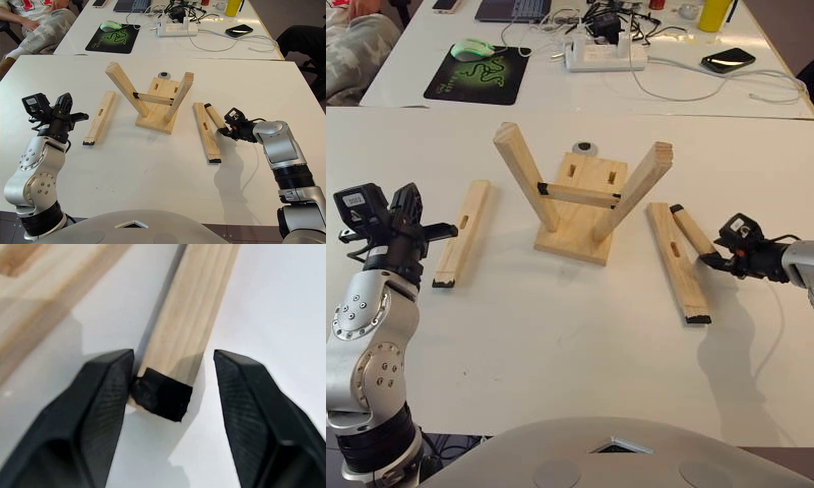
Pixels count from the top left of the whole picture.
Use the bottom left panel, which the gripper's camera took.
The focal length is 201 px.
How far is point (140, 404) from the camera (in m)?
0.088
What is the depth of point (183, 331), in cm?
9.7
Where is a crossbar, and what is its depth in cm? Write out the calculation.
Position in the image: (210, 279)
Edges: (171, 287), (220, 303)
Apparent size = √((220 − 171)² + (303 − 287)²) = 52 px
Real size ≈ 2.6 cm
Depth = focal length × real size / apparent size = 201 × 2.6 / 52 = 10.1 cm
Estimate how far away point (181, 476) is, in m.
0.090
